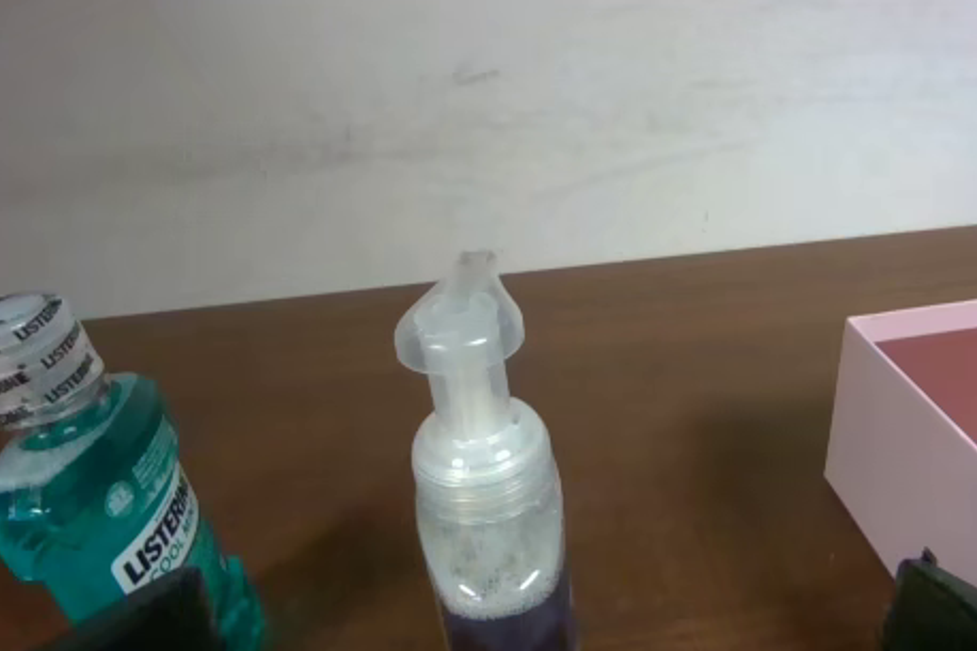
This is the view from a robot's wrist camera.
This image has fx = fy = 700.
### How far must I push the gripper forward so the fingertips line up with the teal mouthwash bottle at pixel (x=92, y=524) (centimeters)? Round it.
10 cm forward.

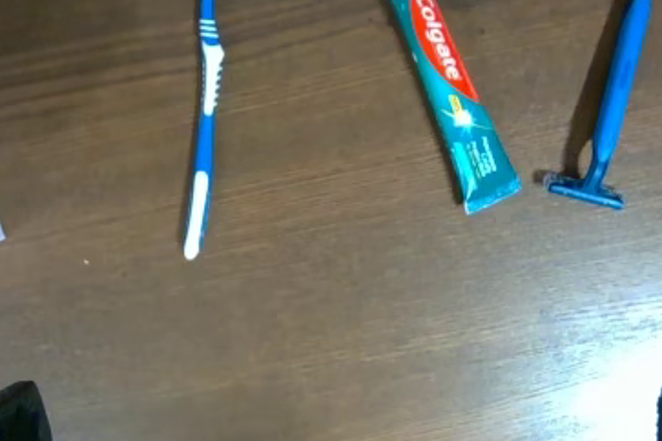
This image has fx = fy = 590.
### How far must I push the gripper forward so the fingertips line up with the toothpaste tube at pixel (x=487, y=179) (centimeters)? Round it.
22 cm forward.

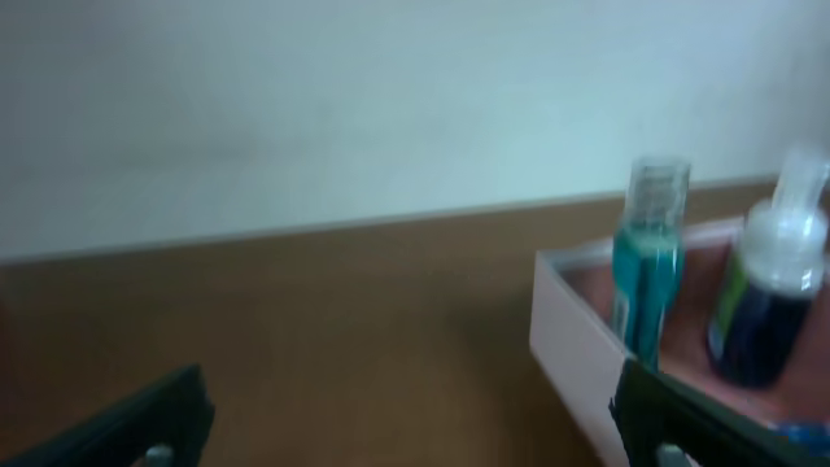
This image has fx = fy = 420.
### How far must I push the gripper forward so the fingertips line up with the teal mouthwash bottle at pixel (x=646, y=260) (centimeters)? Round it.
15 cm forward.

